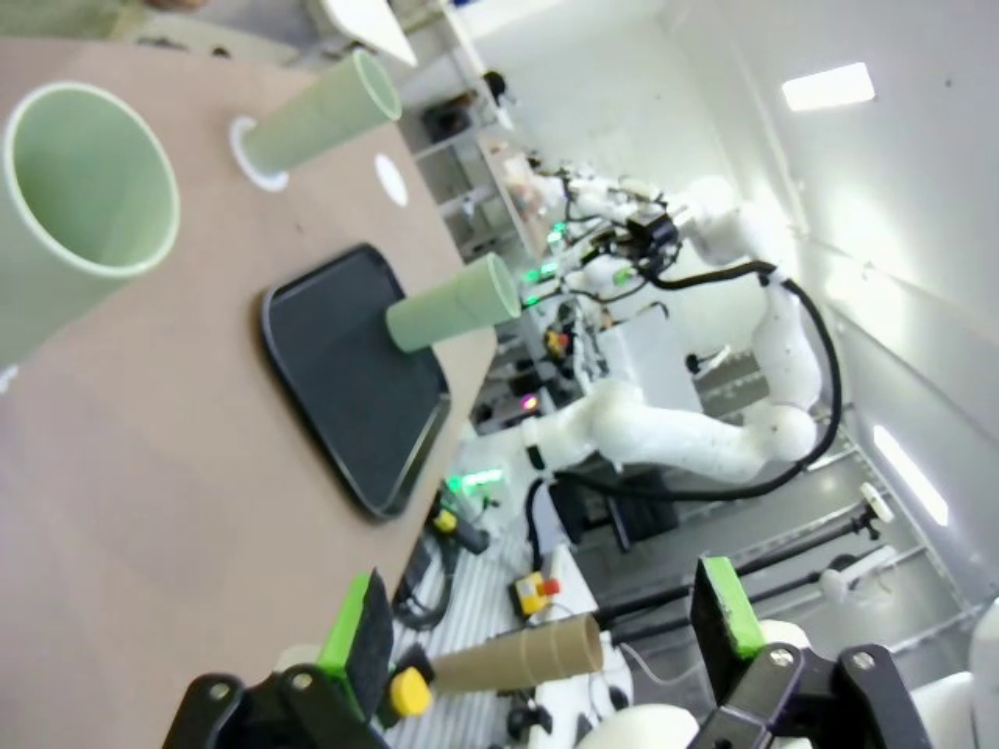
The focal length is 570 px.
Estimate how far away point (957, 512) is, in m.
2.150
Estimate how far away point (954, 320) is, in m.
1.880
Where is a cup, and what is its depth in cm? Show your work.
Location: (479, 297)
Opposite edges: (393, 340), (512, 281)
Apparent span = sqrt((512 - 393)^2 + (340 - 281)^2) = 133 px
Physical span: about 17.3 cm
Distance from the camera = focal length * physical span / apparent span = 570 * 17.3 / 133 = 74.1 cm
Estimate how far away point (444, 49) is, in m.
3.445
